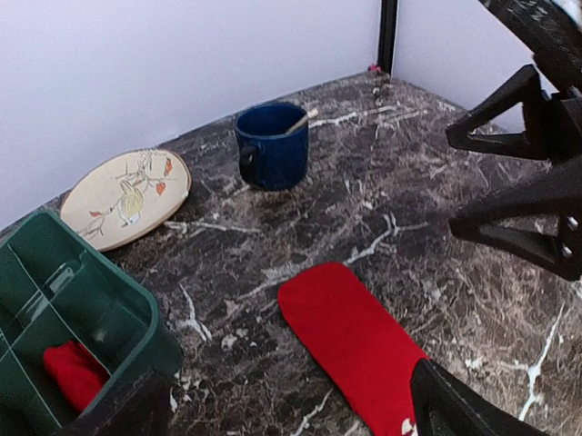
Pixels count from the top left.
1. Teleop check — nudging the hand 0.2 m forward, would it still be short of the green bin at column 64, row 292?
no
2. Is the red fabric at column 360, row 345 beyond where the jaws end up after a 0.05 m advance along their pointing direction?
yes
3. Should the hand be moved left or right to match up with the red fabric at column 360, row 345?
right
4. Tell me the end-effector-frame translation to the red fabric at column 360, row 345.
0.063 m to the right; 0.111 m down; 0.118 m forward
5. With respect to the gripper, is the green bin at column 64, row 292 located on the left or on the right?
left
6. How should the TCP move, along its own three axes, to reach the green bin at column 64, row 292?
0.197 m to the left; 0.067 m down; 0.118 m forward
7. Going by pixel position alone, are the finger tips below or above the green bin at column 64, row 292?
below
